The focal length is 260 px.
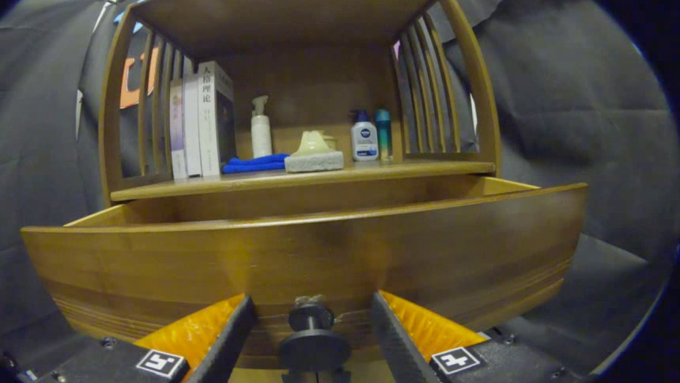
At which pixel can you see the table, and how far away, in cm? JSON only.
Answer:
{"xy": [431, 168], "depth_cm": 29.6}

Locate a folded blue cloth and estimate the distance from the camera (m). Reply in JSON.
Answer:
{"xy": [256, 162], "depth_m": 0.461}

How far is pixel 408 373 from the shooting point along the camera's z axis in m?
0.070

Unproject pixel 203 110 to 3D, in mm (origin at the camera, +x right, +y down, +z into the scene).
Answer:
(-258, -184, 417)

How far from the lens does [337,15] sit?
0.414 m

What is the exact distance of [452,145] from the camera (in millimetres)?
408

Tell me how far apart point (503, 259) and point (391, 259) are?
4.04 inches

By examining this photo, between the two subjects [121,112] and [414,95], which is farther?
[121,112]

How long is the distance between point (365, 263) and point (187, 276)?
111 mm

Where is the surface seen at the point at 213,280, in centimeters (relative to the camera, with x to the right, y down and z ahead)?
(-7.6, 6.2, 13.2)

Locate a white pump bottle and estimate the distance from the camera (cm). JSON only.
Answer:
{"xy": [260, 130], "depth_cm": 54.6}

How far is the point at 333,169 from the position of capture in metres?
0.306

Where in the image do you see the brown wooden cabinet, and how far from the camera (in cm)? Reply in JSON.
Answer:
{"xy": [296, 11], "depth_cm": 38.2}

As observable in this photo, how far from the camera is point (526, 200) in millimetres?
159

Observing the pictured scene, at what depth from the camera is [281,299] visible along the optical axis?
0.140 m

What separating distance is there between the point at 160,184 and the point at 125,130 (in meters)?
0.809

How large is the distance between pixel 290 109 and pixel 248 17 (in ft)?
0.941

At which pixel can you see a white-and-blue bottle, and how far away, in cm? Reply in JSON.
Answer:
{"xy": [364, 138], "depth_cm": 58.6}

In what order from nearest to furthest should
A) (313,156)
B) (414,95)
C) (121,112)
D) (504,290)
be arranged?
1. (504,290)
2. (313,156)
3. (414,95)
4. (121,112)

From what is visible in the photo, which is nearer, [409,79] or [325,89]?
[409,79]

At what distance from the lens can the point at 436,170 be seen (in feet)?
0.968

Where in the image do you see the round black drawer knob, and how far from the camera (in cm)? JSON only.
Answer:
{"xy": [314, 341], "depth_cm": 10.0}

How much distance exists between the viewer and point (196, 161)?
434mm
